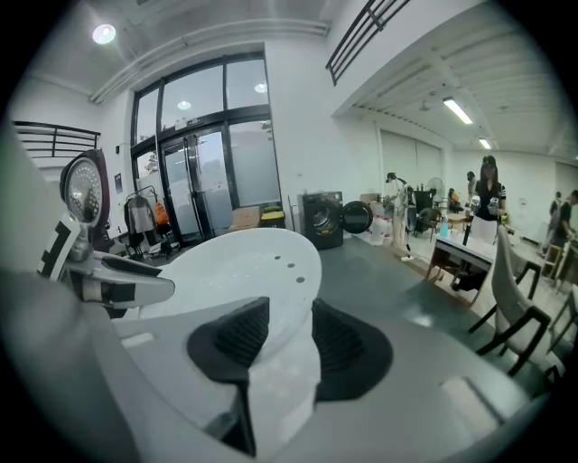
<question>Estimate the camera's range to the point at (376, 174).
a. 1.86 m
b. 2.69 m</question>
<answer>b. 2.69 m</answer>
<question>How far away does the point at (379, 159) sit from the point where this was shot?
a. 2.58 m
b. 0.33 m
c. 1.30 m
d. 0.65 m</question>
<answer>a. 2.58 m</answer>
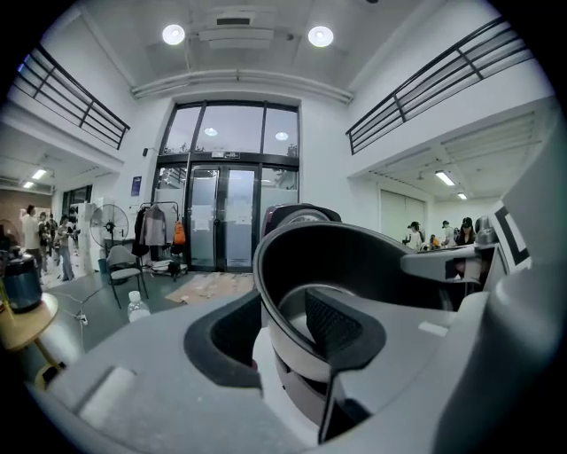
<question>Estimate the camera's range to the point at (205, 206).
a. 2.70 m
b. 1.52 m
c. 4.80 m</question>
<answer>a. 2.70 m</answer>
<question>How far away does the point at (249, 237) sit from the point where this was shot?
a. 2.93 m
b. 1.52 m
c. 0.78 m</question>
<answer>a. 2.93 m</answer>
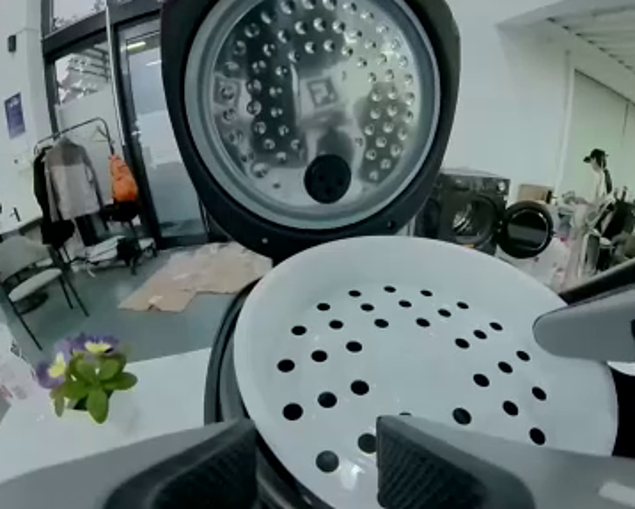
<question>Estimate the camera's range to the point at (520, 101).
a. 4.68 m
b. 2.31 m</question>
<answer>b. 2.31 m</answer>
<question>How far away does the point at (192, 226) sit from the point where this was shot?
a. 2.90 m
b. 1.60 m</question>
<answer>a. 2.90 m</answer>
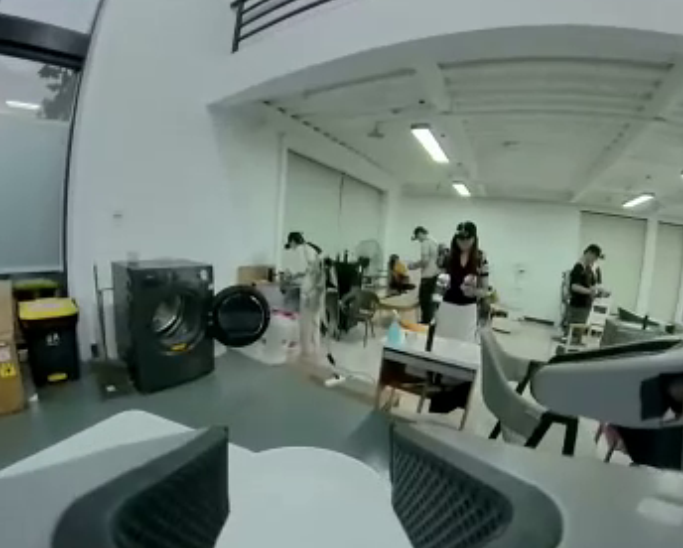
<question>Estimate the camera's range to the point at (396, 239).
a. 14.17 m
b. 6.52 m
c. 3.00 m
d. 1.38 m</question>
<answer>b. 6.52 m</answer>
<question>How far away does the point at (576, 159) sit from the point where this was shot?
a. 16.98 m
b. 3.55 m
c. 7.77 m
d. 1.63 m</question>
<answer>b. 3.55 m</answer>
